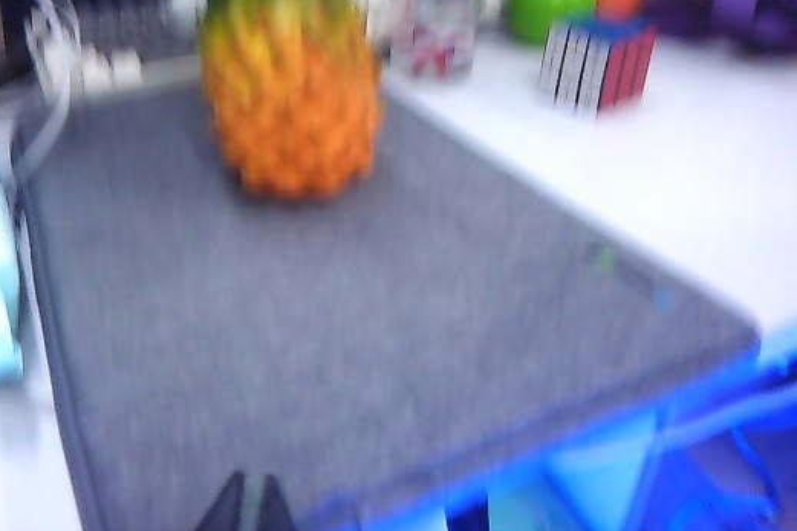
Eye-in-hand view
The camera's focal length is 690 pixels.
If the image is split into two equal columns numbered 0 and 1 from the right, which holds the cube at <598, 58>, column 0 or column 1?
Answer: column 0
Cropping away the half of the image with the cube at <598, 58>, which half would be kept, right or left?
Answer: left
